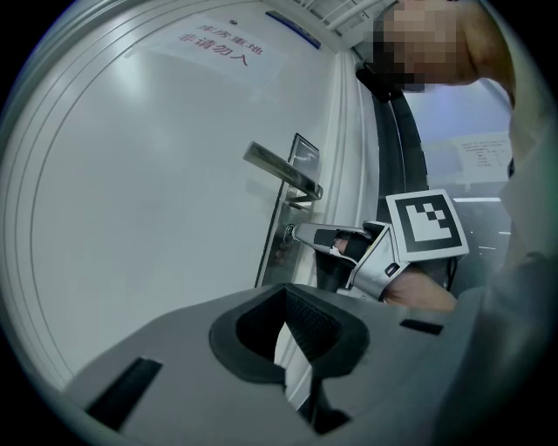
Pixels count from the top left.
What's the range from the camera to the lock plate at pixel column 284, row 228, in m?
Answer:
0.224m
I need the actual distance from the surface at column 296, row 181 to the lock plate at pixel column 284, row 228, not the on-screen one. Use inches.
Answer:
3.4in
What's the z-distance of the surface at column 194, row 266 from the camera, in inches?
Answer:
6.2in
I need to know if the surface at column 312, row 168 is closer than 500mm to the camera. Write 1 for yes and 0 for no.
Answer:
1
